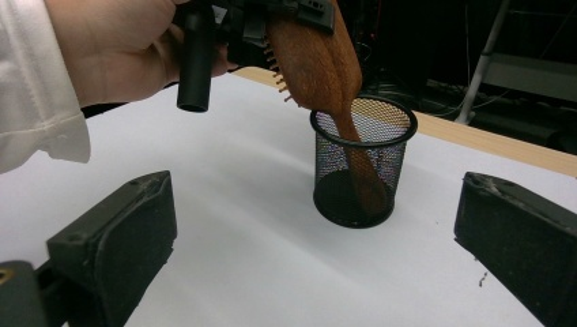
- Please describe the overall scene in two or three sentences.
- A wooden hairbrush stands with its handle inside a black mesh cup on a white surface. A hand emerging from a white sleeve holds a black device near the top of the image, and two dark gripper fingers extend in from the left and right sides. The background beyond the table is mostly dark.
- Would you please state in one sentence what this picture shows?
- The picture shows a wooden hairbrush placed in a black mesh holder on a white surface, with a person's hand holding a black device nearby and gripper fingers visible at the sides.
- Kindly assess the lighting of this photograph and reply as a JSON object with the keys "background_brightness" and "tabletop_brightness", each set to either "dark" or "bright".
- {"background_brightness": "dark", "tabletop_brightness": "bright"}
- Which is closer to the camera if you compare the surface at <147, 44> and the brown wooden hairbrush near <324, 75>? Format: JSON
- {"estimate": "surface at <147, 44>"}
- What distance is the surface at <49, 229> from the camera at? Answer in centimeters. Format: JSON
- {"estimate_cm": 28.8}
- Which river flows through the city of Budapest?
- The Danube
